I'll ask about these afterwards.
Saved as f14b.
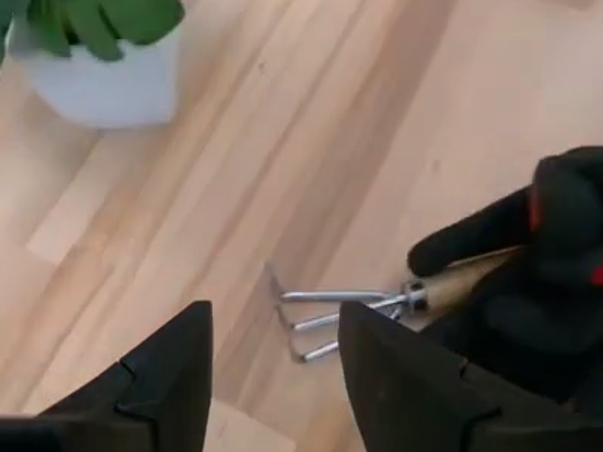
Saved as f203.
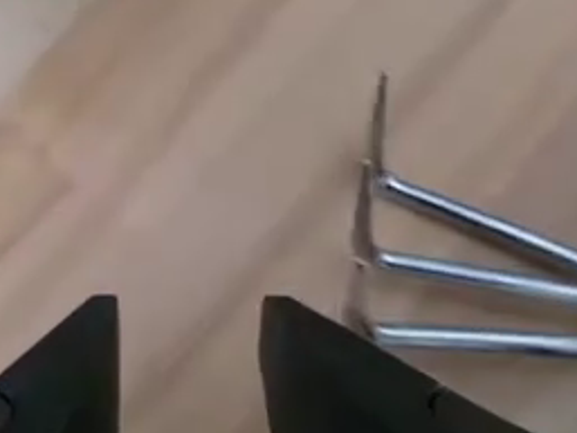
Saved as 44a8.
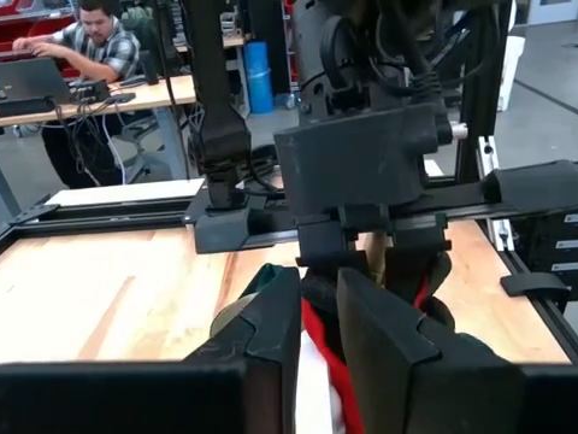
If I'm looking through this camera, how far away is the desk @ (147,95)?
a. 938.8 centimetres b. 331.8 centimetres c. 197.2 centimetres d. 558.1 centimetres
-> c
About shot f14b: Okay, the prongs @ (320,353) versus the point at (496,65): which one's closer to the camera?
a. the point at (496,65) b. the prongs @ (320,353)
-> b
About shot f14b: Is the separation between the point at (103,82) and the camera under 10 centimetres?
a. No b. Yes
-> a
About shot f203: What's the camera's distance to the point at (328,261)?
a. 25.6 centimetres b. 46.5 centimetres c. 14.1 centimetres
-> c
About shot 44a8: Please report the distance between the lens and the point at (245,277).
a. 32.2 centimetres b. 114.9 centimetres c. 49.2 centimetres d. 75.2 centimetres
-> c
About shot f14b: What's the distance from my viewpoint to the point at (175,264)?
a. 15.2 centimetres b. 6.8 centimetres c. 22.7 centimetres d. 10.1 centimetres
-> c
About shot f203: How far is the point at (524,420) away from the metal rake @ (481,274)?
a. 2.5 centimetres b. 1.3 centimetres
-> a
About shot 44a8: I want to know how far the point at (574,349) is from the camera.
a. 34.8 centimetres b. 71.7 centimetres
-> a
